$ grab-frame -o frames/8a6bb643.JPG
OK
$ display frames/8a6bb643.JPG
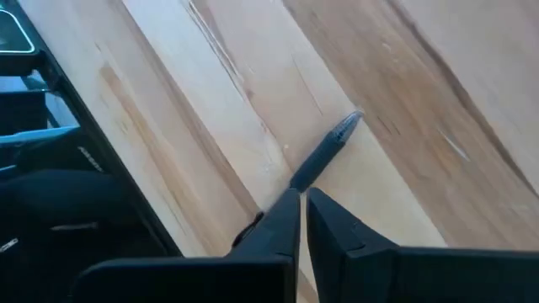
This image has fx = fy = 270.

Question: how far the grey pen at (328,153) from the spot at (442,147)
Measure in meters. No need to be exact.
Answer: It comes to 0.05 meters.

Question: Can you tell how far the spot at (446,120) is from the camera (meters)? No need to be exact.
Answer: It's 0.13 meters away.

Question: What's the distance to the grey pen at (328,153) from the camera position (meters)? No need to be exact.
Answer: Roughly 0.15 meters from the viewpoint.

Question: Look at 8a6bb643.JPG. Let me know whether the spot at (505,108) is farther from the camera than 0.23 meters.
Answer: No

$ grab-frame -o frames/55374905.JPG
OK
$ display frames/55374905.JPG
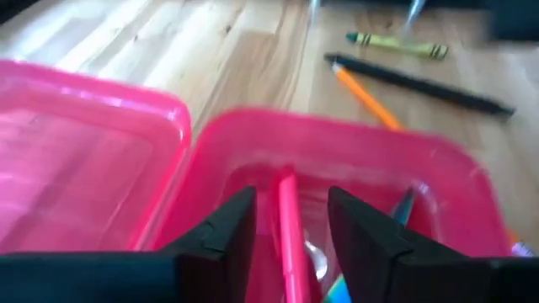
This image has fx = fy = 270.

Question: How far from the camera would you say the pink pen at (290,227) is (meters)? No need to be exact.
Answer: Approximately 0.13 meters.

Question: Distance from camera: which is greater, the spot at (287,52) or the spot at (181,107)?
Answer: That's the spot at (287,52).

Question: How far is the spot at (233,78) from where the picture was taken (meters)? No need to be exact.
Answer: 0.23 meters or so.

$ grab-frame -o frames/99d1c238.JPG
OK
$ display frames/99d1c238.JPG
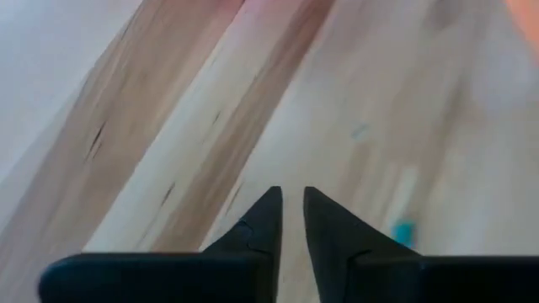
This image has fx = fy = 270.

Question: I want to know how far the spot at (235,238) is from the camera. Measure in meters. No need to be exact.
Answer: Depth: 0.06 meters.

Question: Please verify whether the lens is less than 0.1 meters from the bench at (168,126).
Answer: No

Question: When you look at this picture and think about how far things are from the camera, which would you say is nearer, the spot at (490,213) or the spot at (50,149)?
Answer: Closer: the spot at (50,149)

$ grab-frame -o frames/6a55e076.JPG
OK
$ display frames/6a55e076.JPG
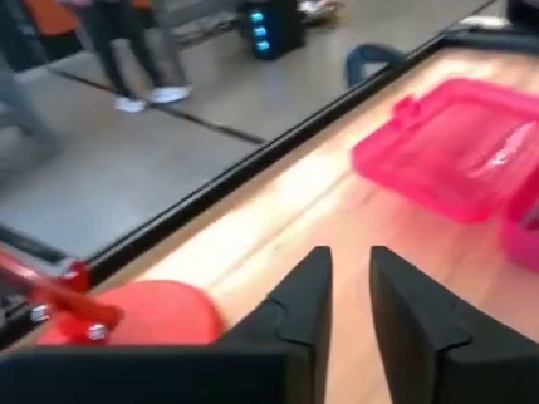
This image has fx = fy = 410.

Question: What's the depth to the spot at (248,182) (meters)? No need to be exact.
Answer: 0.47 meters, roughly.

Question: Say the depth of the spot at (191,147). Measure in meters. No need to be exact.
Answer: 2.43 meters or so.

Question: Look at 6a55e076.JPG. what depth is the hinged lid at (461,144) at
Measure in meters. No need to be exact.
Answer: It's about 0.44 meters away.

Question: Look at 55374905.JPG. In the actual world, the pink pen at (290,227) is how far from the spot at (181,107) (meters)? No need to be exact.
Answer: The distance is about 0.13 meters.

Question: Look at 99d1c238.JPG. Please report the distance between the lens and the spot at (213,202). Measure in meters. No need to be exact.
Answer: About 0.13 meters.

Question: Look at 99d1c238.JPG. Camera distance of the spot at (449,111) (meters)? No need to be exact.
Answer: It's about 0.16 meters away.

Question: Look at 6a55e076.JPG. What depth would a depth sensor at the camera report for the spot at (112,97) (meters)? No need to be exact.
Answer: It's 3.40 meters away.

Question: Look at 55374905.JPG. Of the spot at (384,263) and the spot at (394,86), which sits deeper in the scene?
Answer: The spot at (394,86), it's more distant.

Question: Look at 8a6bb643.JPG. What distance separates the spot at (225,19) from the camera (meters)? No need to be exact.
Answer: The spot at (225,19) sits about 0.16 meters away.

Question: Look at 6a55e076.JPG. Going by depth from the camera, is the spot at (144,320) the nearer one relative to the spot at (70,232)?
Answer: Yes

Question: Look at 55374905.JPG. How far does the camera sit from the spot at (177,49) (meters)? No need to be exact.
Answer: Its depth is about 0.25 meters.

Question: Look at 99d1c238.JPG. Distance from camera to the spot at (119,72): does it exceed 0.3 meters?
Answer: No

